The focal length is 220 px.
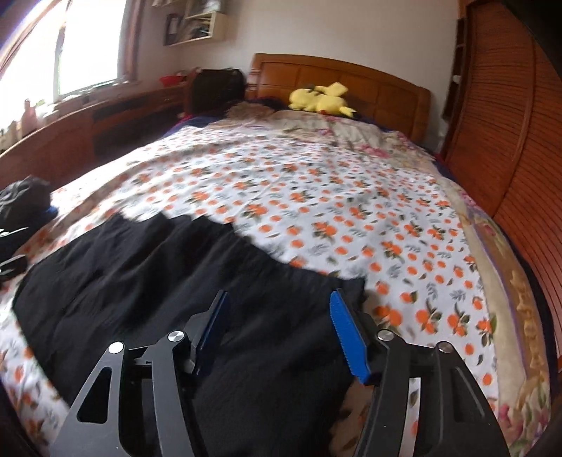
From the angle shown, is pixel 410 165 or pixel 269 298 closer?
pixel 269 298

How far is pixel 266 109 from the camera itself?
52.52 inches

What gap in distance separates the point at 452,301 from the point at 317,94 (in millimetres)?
1539

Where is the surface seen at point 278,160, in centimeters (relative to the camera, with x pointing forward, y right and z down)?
(67.7, -1.1, -26.0)

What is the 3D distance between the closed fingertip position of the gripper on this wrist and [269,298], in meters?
0.14

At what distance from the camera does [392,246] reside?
38.9 cm

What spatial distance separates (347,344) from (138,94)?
1717 millimetres

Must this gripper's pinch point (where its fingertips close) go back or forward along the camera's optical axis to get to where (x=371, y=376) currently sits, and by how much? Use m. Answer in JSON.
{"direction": "back", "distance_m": 0.073}

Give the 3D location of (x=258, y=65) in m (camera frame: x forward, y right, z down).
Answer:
(1.392, -0.195, -1.473)

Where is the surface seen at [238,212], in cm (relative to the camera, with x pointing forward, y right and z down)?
(42.0, -8.5, -5.3)

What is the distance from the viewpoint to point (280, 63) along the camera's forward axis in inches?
52.98

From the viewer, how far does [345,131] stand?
1142mm

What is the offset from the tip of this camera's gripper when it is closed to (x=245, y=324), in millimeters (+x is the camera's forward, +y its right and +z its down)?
(102, -42, 61)

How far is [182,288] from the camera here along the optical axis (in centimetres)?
25.5

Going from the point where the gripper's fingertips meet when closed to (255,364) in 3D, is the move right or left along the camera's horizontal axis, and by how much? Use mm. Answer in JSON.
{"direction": "left", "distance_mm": 27}

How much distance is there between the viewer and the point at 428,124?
4.295 ft

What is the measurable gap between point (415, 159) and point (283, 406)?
127.7 cm

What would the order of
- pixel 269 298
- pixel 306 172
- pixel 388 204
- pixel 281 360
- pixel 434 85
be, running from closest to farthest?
pixel 281 360, pixel 269 298, pixel 388 204, pixel 306 172, pixel 434 85

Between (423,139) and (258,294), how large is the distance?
1819mm

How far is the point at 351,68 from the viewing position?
122.9 centimetres

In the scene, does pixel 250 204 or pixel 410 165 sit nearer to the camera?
pixel 250 204

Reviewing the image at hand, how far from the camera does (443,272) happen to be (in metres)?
0.33

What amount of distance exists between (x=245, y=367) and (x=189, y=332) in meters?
0.14

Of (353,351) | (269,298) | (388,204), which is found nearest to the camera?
(353,351)

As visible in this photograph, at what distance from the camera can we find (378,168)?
2.409ft

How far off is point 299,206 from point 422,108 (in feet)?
5.37

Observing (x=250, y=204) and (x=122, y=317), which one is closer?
(x=122, y=317)
